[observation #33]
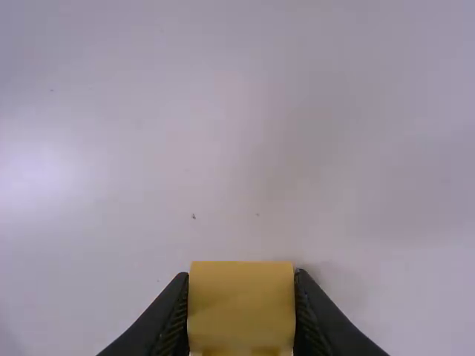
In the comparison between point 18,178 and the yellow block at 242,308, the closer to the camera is the yellow block at 242,308.
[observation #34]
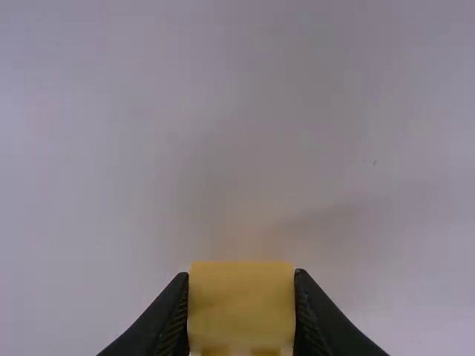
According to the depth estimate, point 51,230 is 4.7 inches from the camera.
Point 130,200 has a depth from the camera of 4.4 inches.
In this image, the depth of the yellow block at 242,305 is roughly 3.3 inches.
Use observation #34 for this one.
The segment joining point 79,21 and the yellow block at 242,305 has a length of 3.9 inches.
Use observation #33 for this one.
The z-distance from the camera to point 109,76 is 6.6 inches.
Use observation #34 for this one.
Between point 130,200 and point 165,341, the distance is 2.4 inches.
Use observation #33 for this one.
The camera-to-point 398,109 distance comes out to 5.9 inches.
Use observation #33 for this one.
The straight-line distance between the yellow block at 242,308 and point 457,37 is 6.2 inches.
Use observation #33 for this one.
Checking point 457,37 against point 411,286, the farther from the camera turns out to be point 411,286.
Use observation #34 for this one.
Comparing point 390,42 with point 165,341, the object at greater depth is point 390,42.
